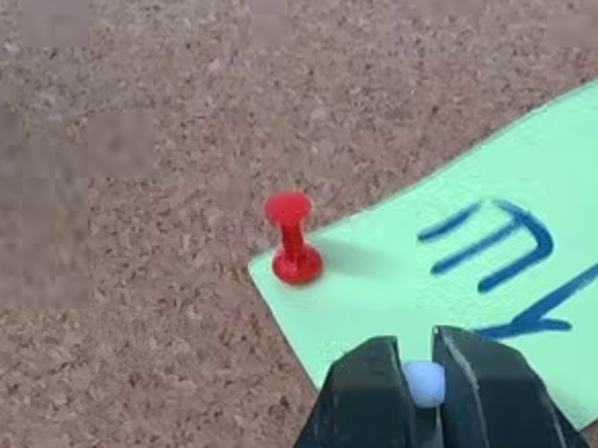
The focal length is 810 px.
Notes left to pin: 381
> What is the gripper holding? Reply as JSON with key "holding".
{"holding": "small pale blue rounded object"}
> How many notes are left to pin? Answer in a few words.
381 notes
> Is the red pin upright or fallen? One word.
Upright
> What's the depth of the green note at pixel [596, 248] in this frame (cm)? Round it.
Estimated at 12 cm.
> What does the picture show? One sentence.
A dark gripper is over a corkboard where a green note with blue writing has a red pushpin at its corner.
